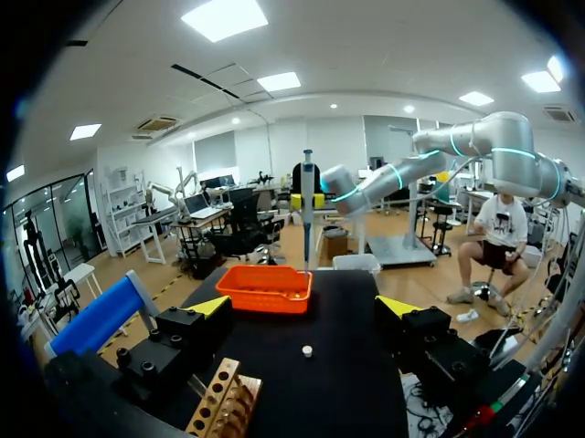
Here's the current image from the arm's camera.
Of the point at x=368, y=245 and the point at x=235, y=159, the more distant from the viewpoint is the point at x=235, y=159.
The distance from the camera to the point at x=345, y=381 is 0.3 meters.
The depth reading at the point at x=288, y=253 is 2.7 meters.
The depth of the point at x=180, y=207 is 2.5 meters.
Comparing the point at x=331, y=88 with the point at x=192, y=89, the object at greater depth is the point at x=331, y=88.
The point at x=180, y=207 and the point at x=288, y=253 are 1.8 meters apart.
